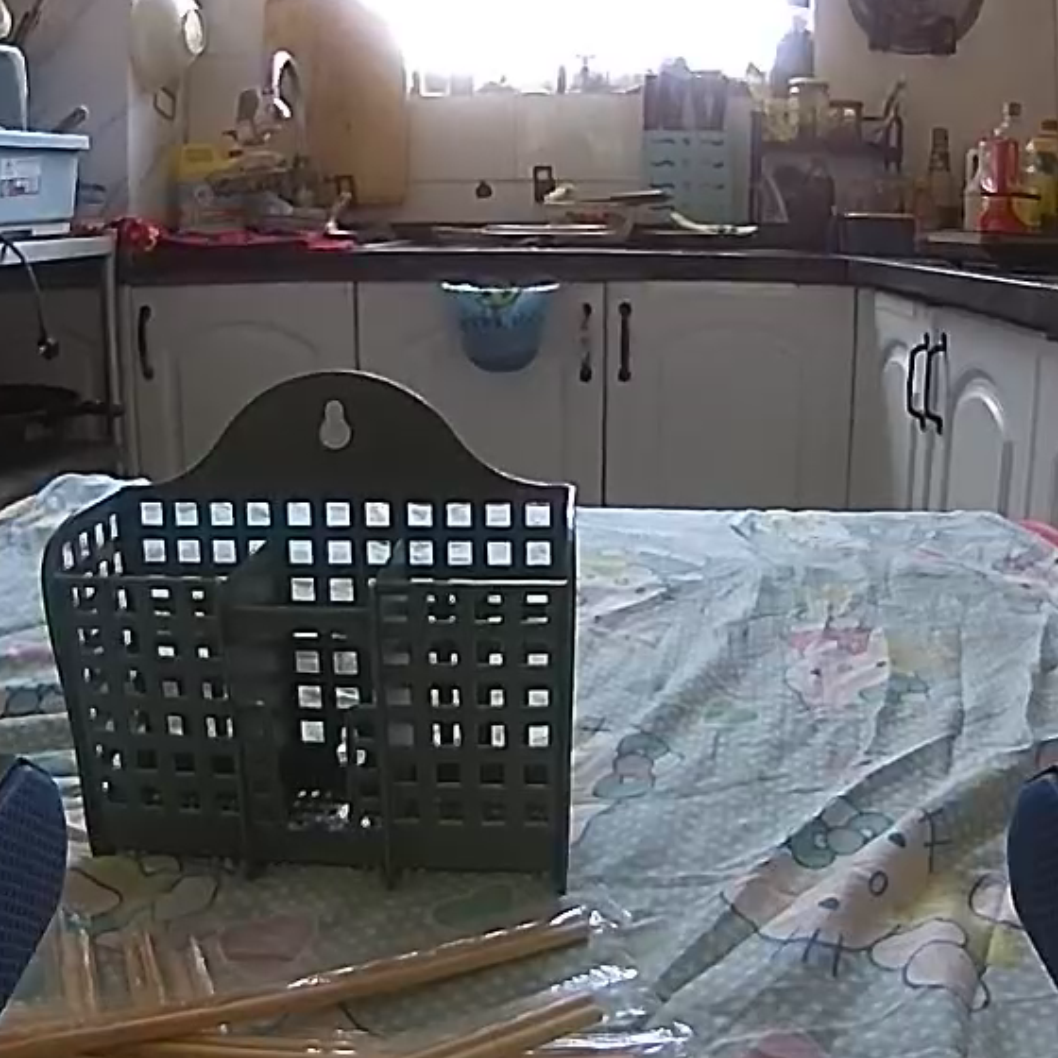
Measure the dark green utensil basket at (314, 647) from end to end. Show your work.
True size ≈ 17.4 cm
Edge pixels: (299, 861), (319, 374)
Size in pixels = √((319 − 299)² + (861 − 374)²) = 487 px
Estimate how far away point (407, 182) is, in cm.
238.1
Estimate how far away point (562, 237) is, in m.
2.030
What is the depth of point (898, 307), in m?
1.586
